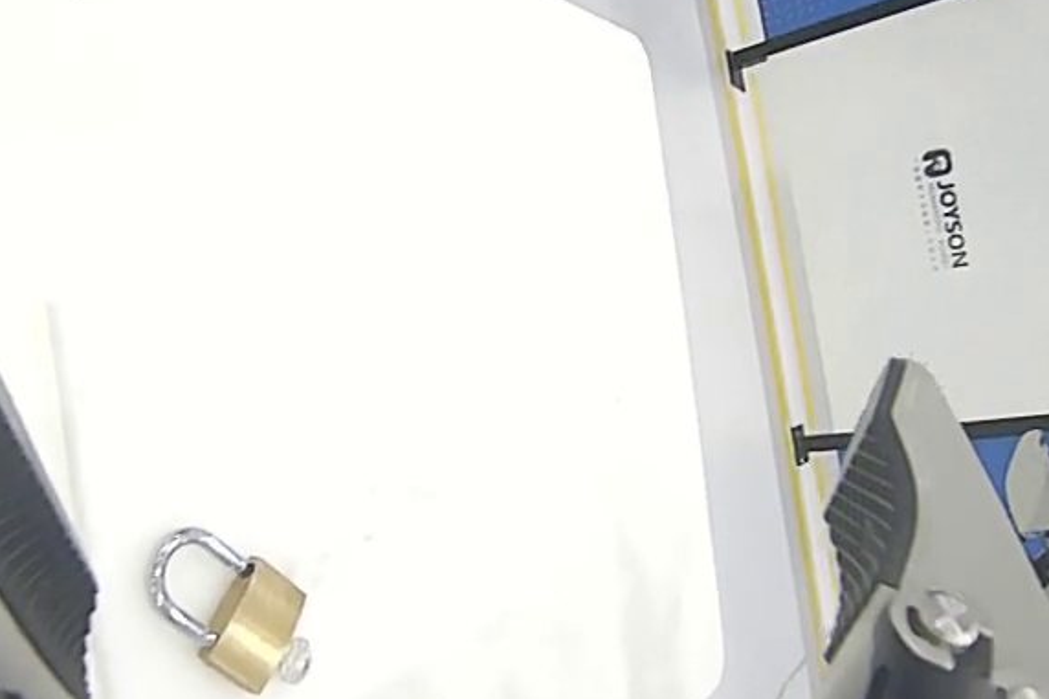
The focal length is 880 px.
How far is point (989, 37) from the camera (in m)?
2.76
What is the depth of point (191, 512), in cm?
35.6
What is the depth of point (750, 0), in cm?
322.5
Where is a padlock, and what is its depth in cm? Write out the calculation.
Position in the image: (253, 639)
Opposite edges: (202, 651), (267, 564)
Size in the image = sqrt((267 - 202)**2 + (651 - 564)**2) = 109 px
True size ~ 4.2 cm
Distance = focal length * true size / size in the image = 880 * 4.2 / 109 = 33.9 cm
